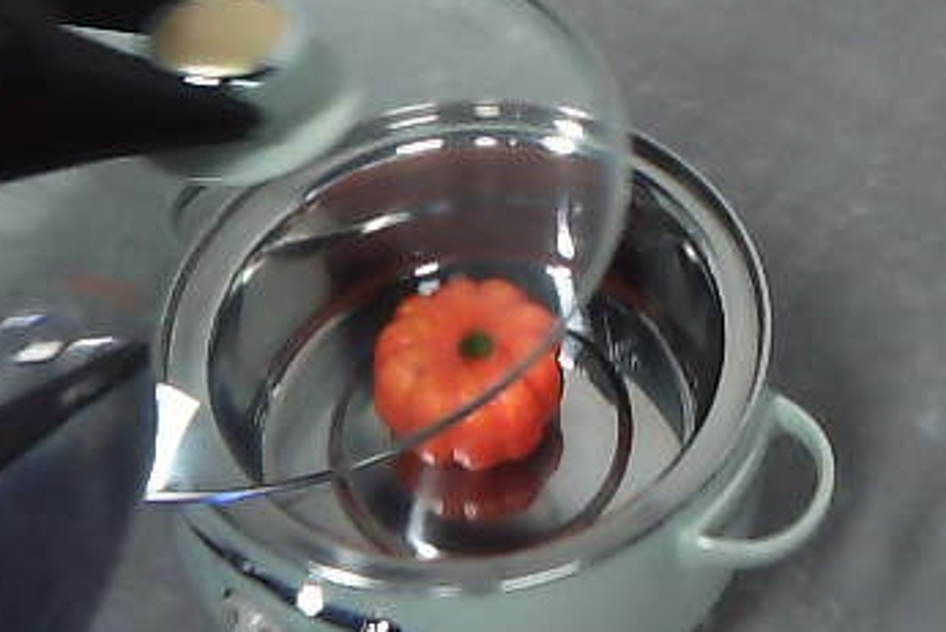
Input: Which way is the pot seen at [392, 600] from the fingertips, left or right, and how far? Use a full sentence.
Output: The lateral move that lines the hand up with the pot is 6.5 centimetres to the left.
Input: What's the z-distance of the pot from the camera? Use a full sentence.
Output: Along the camera's viewing axis, the pot is 40.5 centimetres out.
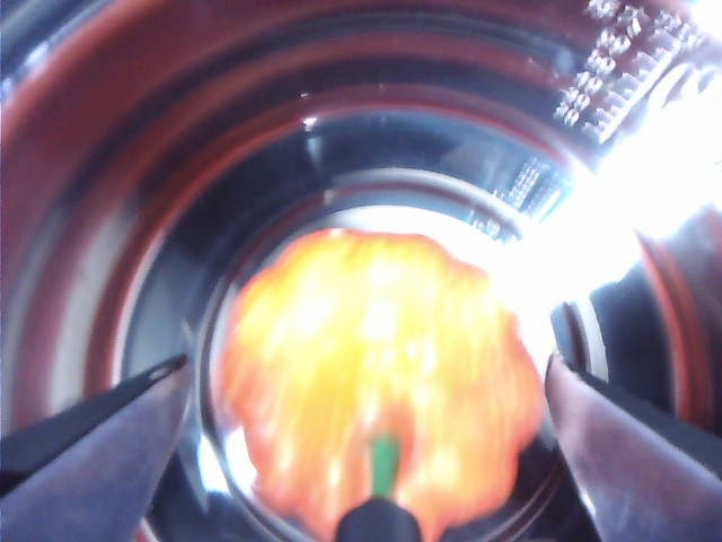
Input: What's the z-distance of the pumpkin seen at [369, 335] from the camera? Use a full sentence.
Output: Along the camera's viewing axis, the pumpkin is 10.8 centimetres out.
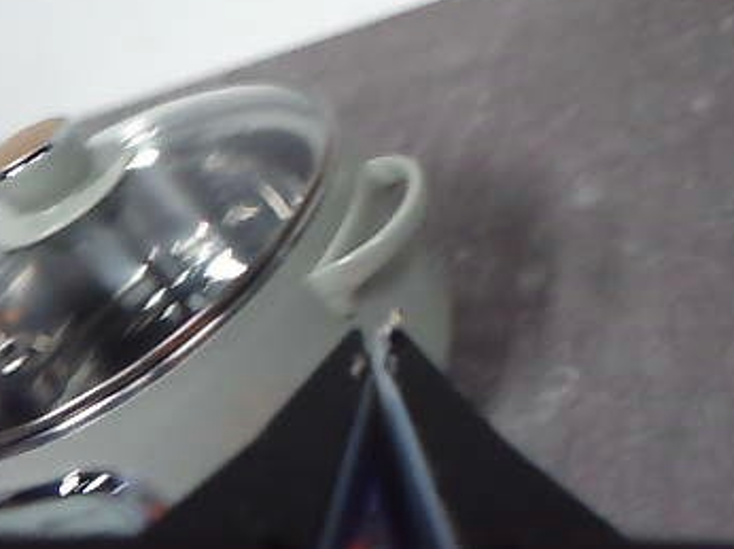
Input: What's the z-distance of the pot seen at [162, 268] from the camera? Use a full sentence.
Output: Along the camera's viewing axis, the pot is 45.4 centimetres out.
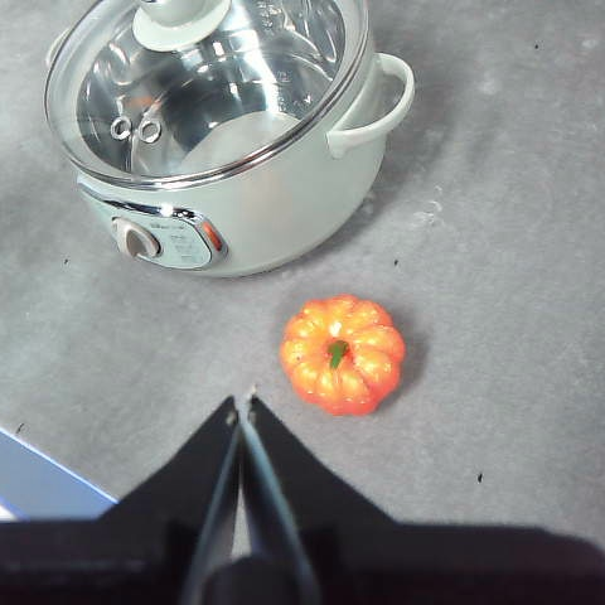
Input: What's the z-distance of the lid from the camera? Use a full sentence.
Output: Along the camera's viewing axis, the lid is 50.2 centimetres out.
